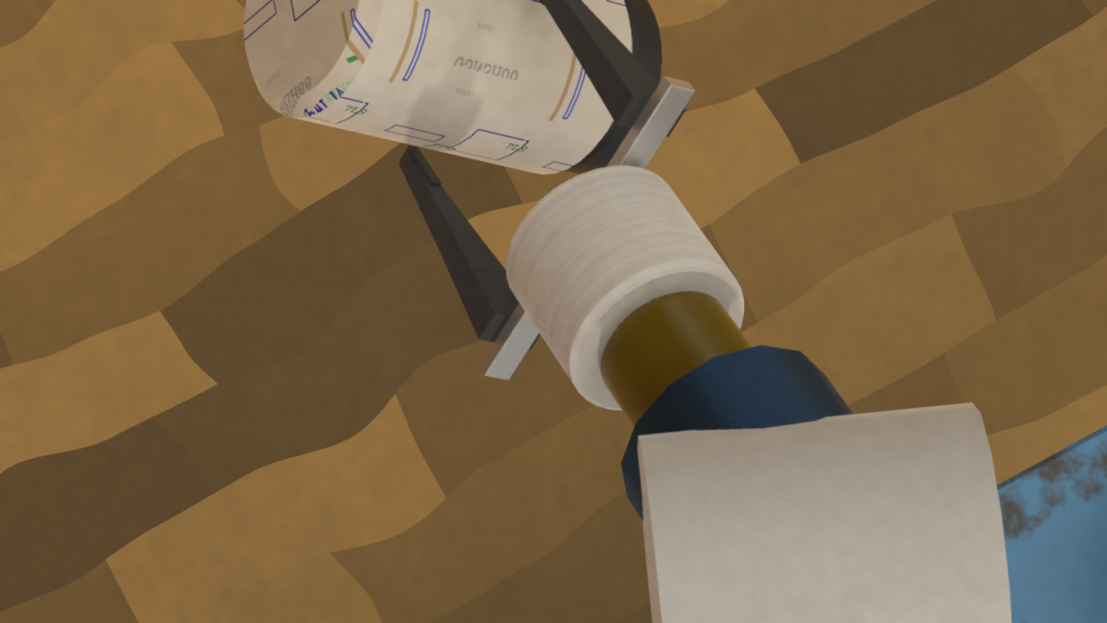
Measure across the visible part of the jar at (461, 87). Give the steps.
Real size ≈ 12.4 cm
Edges: (257, 87), (594, 87)
Size in the image = 594 - 257 = 337 px
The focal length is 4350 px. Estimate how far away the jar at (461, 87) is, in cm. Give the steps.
Distance from the camera = focal length * real size / size in the image = 4350 * 12.4 / 337 = 160.1 cm
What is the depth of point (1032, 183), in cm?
243.5
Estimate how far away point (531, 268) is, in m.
1.496
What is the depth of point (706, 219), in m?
2.432
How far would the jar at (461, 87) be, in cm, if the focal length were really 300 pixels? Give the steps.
Distance from the camera = focal length * real size / size in the image = 300 * 12.4 / 337 = 11.0 cm
